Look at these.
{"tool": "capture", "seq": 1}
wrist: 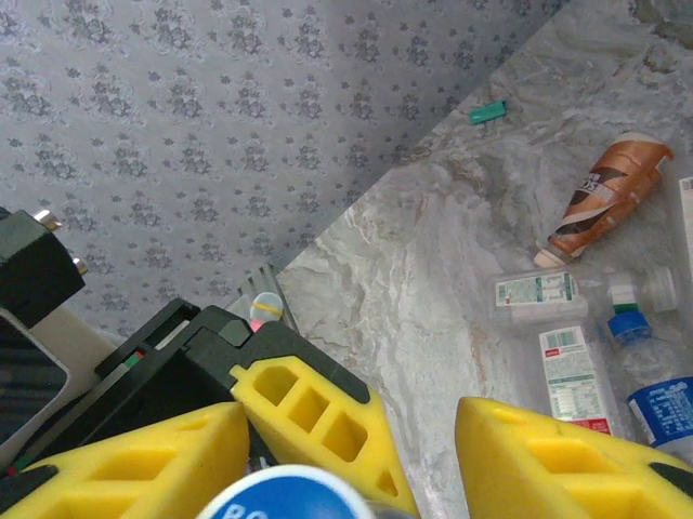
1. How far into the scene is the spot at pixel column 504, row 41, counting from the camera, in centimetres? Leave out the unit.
68.2
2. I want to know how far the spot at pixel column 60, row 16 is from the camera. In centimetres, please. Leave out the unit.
45.4
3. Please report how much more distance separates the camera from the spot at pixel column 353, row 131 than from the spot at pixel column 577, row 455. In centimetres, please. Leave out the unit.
61.5
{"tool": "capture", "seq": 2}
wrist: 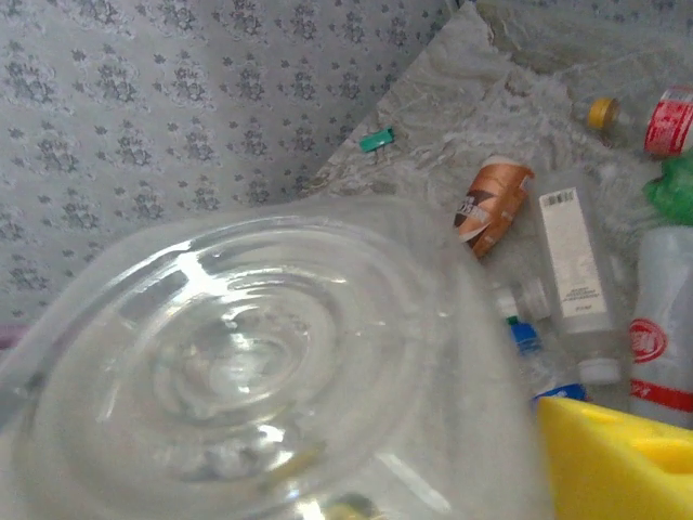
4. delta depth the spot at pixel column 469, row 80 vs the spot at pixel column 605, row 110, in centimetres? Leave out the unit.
16.9
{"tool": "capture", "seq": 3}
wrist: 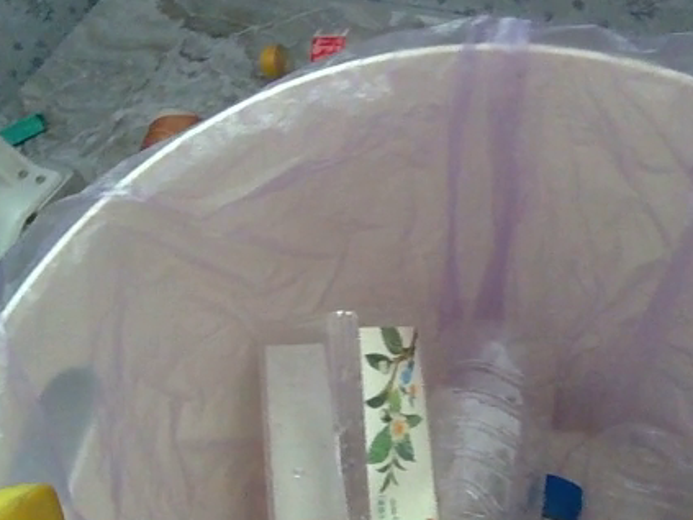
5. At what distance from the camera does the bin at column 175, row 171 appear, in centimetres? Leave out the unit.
21.1
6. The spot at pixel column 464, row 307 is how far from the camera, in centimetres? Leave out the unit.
32.3
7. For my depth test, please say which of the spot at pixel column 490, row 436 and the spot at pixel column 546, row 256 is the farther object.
spot at pixel column 490, row 436
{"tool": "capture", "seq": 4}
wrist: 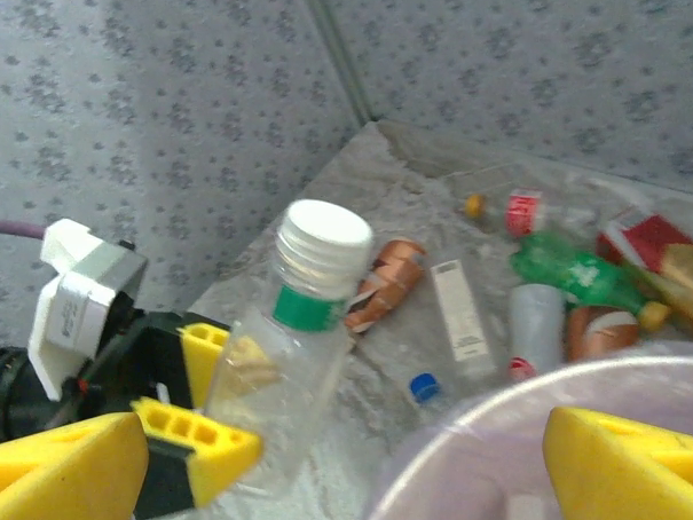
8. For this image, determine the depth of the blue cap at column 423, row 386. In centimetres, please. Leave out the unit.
48.0
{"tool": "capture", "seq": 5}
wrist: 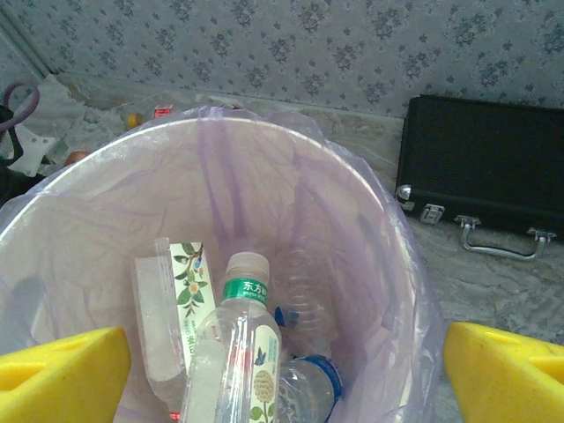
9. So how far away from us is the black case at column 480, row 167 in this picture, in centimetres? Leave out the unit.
48.2
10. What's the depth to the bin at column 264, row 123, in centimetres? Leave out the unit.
24.5
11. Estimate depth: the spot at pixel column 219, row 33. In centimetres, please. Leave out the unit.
61.1
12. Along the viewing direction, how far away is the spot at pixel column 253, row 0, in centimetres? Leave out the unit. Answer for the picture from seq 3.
74.3
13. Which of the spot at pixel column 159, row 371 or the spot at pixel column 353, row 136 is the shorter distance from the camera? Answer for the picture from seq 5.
spot at pixel column 159, row 371
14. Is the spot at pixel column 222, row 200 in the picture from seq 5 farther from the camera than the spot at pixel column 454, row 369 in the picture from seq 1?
no
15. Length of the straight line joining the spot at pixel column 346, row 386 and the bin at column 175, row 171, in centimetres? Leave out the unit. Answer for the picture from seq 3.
10.4
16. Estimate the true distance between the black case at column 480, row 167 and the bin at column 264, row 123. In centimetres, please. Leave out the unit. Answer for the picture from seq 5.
37.6
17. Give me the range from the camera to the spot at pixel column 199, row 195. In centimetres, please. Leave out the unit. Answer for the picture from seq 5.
31.9
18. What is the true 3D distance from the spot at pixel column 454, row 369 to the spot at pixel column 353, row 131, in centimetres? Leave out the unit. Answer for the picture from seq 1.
40.3
